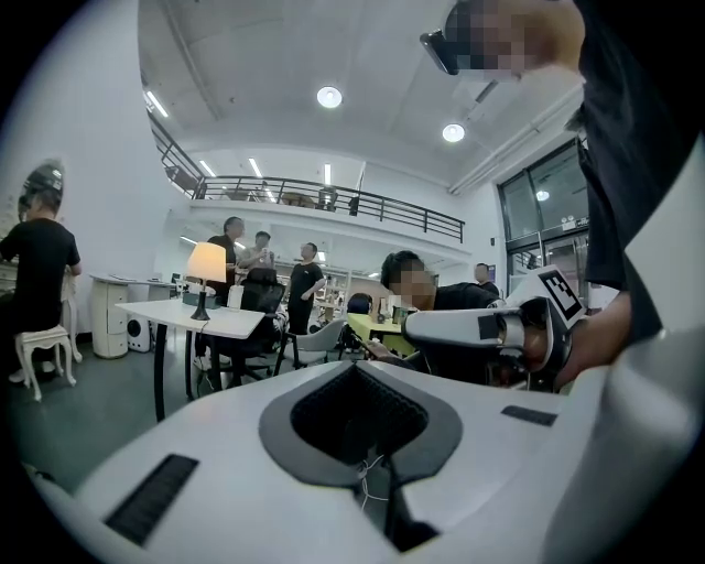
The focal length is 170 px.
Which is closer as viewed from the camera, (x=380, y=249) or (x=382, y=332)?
(x=382, y=332)

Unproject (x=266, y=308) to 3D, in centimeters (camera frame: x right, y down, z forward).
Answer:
(-88.9, 28.1, 158.8)

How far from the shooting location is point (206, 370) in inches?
45.48

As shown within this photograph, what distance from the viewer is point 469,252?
12.954 ft

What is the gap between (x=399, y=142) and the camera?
143.37 inches

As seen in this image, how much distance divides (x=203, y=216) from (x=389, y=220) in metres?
4.733

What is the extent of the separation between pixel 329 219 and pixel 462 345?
3.784 meters

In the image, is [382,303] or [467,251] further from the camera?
[467,251]

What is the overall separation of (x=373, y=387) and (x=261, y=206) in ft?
13.964

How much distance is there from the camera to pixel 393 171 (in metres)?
4.175

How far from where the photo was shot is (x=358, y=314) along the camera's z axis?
2.456 meters

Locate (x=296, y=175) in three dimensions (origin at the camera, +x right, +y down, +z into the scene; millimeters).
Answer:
(-1651, -3160, 4322)

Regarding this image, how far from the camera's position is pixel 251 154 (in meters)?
3.672

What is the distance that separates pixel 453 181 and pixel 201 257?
600.9 cm

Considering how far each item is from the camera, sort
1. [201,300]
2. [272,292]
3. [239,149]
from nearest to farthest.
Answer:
[201,300] < [272,292] < [239,149]

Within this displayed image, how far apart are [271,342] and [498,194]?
5.562 m

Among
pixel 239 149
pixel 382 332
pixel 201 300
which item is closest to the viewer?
pixel 201 300

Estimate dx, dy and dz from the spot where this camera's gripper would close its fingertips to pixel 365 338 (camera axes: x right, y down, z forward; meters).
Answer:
(0.101, 0.439, 1.278)

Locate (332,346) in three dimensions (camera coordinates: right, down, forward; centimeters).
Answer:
(-16.4, 52.3, 128.5)

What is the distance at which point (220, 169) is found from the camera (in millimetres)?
3787

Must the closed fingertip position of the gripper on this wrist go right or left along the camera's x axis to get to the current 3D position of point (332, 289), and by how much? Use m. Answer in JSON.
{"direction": "left", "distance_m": 0.460}

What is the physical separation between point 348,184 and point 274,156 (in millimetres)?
2321

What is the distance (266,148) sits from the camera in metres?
3.541

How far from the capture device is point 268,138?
133.82 inches

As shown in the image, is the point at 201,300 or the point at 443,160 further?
the point at 443,160

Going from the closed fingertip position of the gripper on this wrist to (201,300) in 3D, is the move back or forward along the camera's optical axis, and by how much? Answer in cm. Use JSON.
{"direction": "forward", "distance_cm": 52.1}

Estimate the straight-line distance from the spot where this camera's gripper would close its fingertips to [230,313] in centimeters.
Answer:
116.0
